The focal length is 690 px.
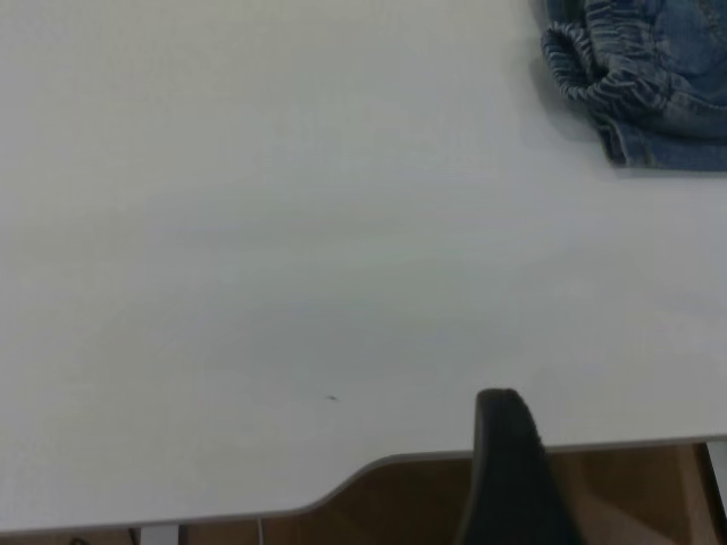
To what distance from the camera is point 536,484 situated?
0.310 feet

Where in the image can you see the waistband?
[591,57]
